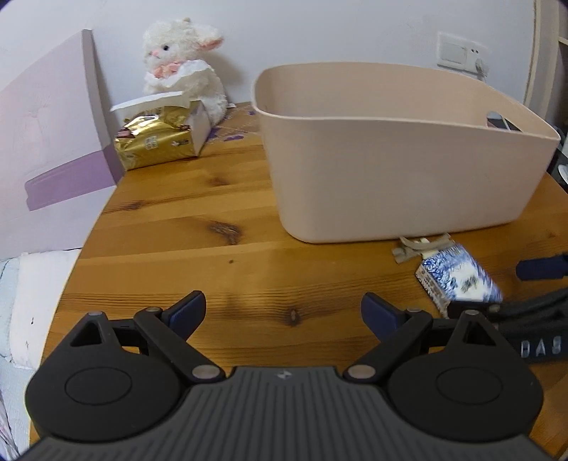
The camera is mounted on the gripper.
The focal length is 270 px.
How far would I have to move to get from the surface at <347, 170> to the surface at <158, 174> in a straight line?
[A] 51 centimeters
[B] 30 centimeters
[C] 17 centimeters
B
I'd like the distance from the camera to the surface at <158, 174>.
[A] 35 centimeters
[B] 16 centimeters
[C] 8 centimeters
A
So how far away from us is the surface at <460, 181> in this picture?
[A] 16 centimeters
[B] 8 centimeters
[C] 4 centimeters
A
